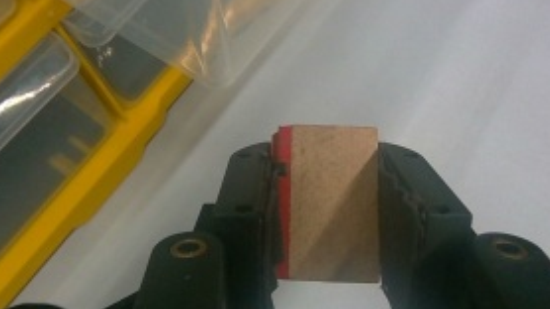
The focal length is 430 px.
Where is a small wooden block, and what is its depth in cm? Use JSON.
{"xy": [333, 167], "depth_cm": 8.9}
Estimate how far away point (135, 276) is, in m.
0.242
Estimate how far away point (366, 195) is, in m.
0.090
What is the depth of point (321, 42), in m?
0.298
